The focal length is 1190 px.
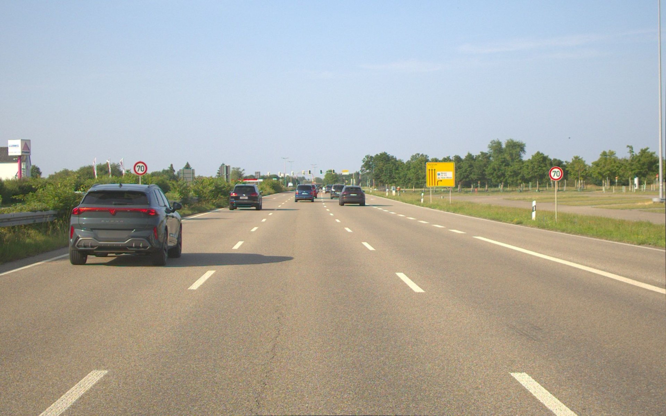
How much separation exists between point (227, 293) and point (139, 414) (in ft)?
30.1

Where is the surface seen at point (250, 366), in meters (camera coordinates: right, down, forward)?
(-0.70, 1.40, 10.28)

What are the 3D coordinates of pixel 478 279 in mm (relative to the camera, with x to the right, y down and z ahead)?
(2516, 1283, 20244)

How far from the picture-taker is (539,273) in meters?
21.8

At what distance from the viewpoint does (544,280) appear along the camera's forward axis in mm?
20104

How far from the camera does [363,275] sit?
20736mm

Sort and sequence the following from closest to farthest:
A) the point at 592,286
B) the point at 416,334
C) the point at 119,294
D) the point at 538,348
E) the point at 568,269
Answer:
the point at 538,348 < the point at 416,334 < the point at 119,294 < the point at 592,286 < the point at 568,269

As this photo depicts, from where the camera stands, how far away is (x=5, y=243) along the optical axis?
22.7 metres

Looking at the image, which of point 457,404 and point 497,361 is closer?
point 457,404

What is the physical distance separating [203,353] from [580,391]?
12.0 feet

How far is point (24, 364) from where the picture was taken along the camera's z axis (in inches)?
404

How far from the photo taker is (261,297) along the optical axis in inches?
658

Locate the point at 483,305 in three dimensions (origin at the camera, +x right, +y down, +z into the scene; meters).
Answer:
(2.04, 1.35, 15.89)

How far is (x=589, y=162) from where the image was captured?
163 feet

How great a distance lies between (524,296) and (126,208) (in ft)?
25.4

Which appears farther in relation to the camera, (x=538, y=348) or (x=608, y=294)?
(x=608, y=294)

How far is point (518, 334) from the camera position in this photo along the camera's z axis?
12.7 metres

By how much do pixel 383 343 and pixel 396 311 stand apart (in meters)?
2.89

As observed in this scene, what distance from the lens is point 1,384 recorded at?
918 cm

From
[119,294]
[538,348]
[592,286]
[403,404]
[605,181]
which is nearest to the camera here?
[403,404]

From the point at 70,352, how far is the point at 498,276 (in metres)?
11.3

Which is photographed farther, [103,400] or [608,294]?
[608,294]

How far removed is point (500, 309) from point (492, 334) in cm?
283
